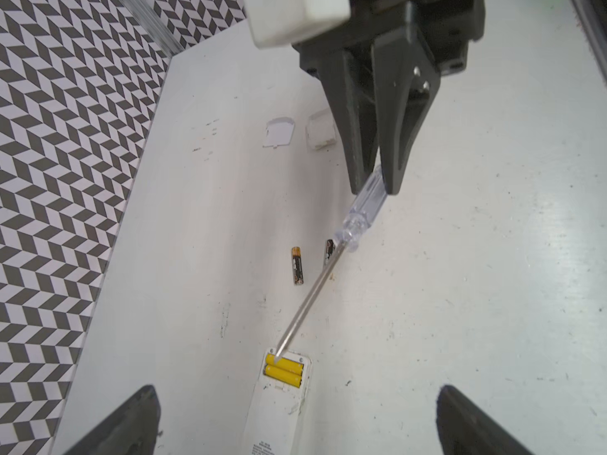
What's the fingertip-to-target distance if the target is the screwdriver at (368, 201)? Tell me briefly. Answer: approx 0.130 metres
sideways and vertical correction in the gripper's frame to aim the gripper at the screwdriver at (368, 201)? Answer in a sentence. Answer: The gripper should go 0.053 metres right and 0.025 metres up.
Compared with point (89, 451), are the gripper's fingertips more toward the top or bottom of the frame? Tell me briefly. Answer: The gripper's fingertips are closer to the top edge than point (89, 451).
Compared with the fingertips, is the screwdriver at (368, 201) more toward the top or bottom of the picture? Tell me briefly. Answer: The screwdriver at (368, 201) is closer to the top edge than the fingertips.
